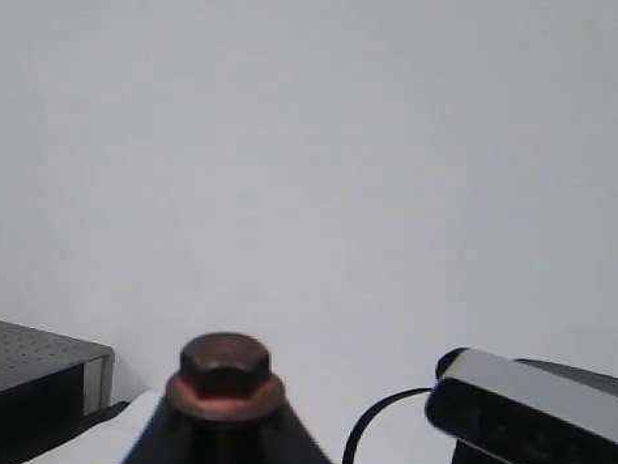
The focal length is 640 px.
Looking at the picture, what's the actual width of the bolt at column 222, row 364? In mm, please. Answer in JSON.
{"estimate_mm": 15}

